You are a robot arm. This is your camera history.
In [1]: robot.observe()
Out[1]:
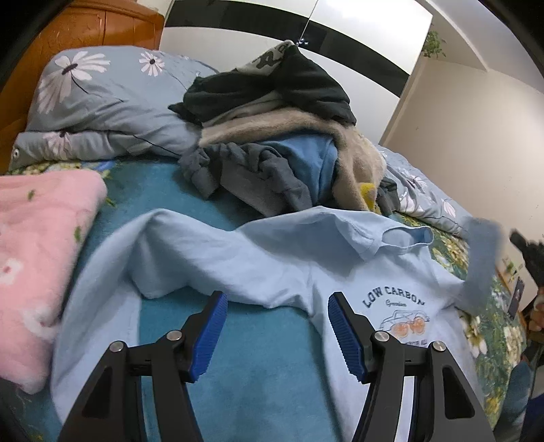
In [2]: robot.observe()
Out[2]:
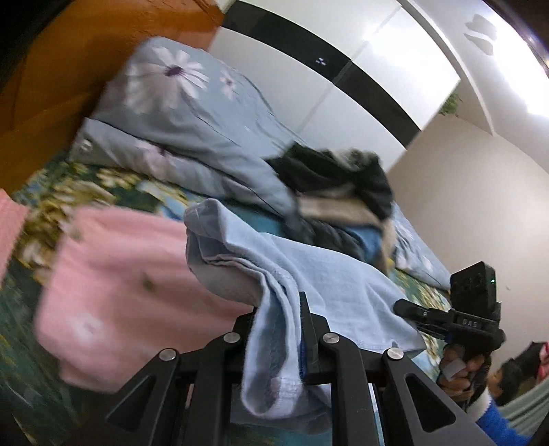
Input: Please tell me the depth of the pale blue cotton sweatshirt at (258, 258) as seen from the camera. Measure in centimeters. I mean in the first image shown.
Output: 22
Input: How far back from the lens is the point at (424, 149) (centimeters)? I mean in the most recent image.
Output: 264
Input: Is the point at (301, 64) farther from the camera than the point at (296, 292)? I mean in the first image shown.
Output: yep
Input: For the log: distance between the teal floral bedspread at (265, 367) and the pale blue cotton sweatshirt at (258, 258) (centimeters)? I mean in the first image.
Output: 11
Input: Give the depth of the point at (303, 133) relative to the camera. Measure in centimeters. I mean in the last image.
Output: 161
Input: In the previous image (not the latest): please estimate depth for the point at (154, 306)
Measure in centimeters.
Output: 16
